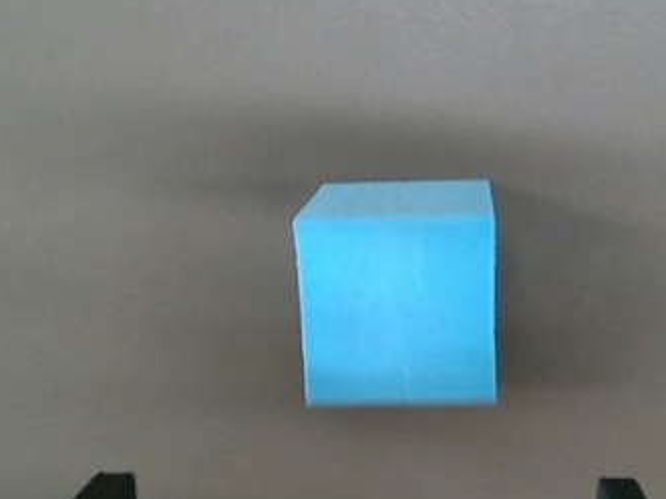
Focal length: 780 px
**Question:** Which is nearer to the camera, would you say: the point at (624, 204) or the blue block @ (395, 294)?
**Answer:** The blue block @ (395, 294)

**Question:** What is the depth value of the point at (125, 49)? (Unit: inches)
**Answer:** ~10.7 inches

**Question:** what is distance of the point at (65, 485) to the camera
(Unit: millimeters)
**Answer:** ~330 millimeters

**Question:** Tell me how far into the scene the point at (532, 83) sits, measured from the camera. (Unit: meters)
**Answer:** ~0.255 meters

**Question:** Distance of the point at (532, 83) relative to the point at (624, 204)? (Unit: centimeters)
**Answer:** ~5.4 centimeters

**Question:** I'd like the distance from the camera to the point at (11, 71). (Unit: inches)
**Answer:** ~11.0 inches

